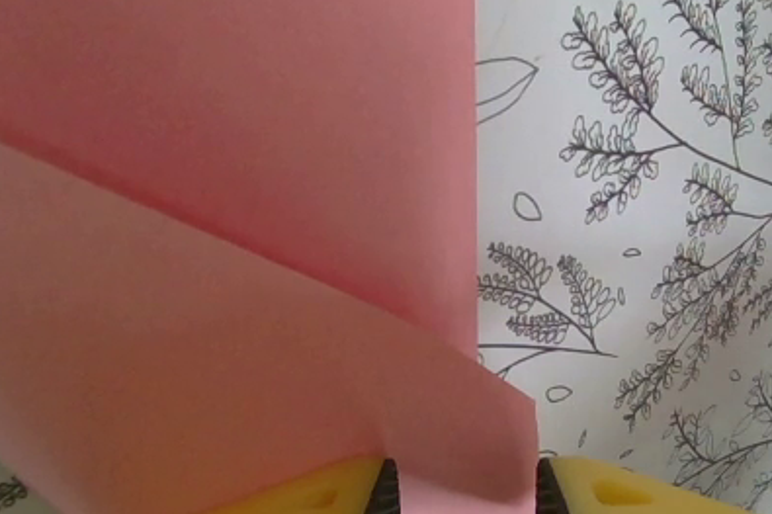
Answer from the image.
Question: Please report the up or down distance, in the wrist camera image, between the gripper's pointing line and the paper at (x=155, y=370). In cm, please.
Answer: 2.5 up

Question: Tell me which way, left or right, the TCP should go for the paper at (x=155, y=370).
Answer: left

